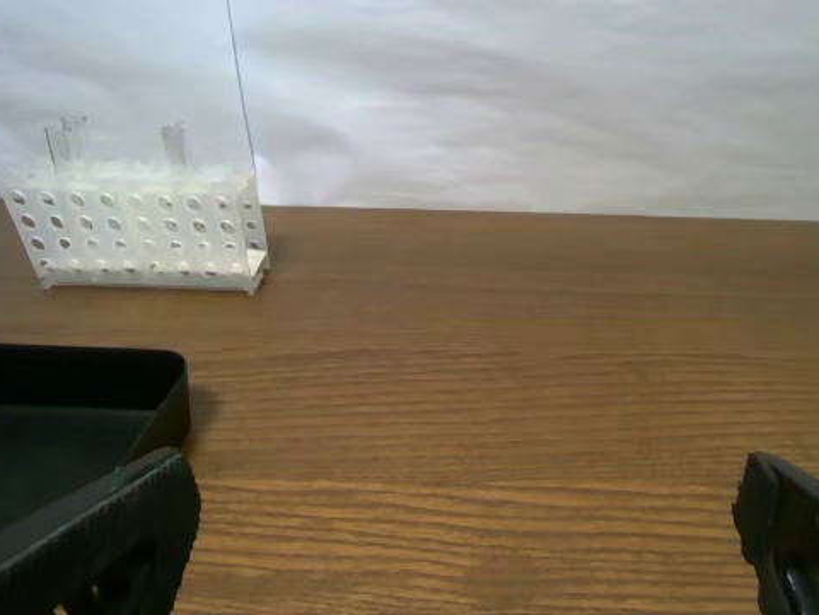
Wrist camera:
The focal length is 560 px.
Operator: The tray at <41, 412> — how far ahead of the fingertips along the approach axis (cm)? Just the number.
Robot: 19.2
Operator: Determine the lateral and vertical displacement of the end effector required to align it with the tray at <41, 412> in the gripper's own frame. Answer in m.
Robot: left 0.263 / down 0.141
